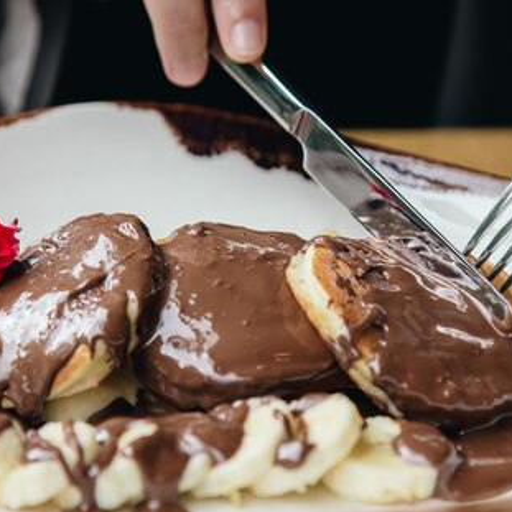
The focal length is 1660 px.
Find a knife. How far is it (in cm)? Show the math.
Location: (349, 172)
Edge pixels: (214, 46), (501, 313)
Apparent span = sqrt((501 - 214)**2 + (313 - 46)**2) = 392 px
Actual span ~ 12.5 cm
Depth = focal length * actual span / apparent span = 1660 * 12.5 / 392 = 52.9 cm
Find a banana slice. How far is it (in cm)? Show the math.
Location: (381, 470)
Edge pixels: (339, 463), (437, 478)
Apparent span = sqrt((437 - 339)**2 + (478 - 463)**2) = 99 px
Actual span ~ 2.7 cm
Depth = focal length * actual span / apparent span = 1660 * 2.7 / 99 = 45.3 cm
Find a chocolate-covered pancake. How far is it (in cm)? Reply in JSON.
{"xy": [45, 320], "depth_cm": 48.6}
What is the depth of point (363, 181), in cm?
53.4
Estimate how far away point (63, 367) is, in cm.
47.5
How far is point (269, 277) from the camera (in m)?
0.502
